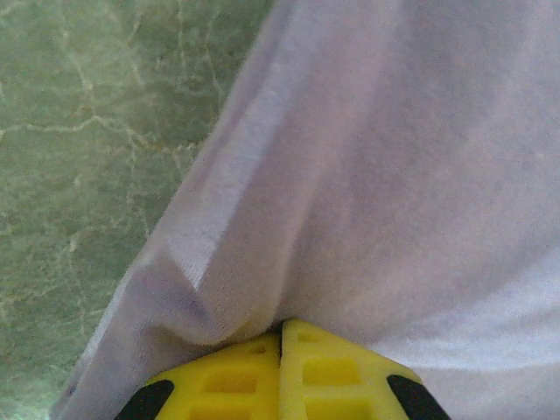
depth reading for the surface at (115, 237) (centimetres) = 7.8
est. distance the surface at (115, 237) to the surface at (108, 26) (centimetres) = 4.3
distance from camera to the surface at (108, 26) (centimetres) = 6.3
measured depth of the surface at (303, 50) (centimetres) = 6.8
